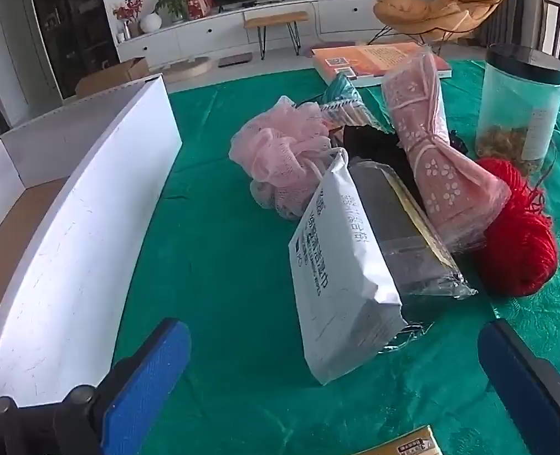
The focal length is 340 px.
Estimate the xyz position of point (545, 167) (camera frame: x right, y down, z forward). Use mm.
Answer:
(278, -64, 277)

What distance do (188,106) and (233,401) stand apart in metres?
0.475

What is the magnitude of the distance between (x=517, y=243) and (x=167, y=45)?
3008mm

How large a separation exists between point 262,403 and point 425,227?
0.464ft

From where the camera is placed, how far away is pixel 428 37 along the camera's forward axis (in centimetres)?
157.7

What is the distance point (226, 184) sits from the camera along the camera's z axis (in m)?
0.343

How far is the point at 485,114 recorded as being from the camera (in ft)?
0.915

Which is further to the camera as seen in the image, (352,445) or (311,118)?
(311,118)

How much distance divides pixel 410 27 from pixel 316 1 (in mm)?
1028

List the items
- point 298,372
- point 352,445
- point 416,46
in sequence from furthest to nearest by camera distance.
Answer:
point 416,46 > point 298,372 > point 352,445

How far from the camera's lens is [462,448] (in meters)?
0.135

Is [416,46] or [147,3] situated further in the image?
[147,3]

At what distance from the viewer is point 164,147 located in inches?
14.69

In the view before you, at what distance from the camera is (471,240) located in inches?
7.51

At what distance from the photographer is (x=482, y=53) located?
6.586ft

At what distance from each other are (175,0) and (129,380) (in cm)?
308.5

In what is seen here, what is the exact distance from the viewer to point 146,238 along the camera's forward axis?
1.000 ft

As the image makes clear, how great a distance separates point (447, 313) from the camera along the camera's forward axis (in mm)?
197

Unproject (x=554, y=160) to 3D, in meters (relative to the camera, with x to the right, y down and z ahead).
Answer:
(0.300, -0.075, 0.283)

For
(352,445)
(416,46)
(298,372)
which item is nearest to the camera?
(352,445)

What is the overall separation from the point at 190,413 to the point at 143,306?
0.097m

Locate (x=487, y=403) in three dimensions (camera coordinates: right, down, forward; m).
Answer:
(0.113, 0.102, 0.148)

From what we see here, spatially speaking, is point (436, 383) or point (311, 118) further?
point (311, 118)
